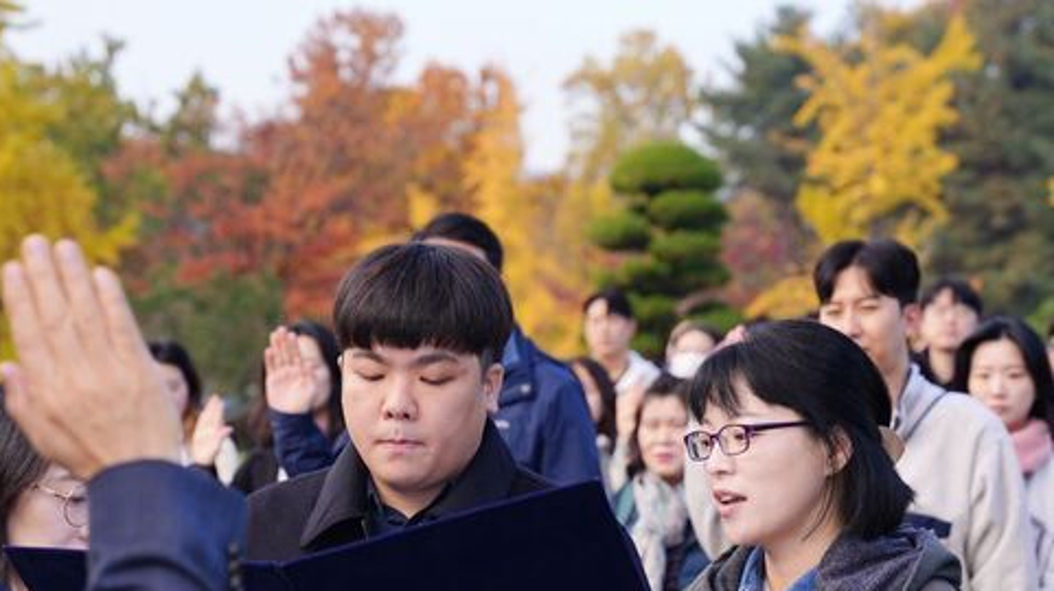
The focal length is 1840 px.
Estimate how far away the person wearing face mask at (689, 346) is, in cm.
946.9
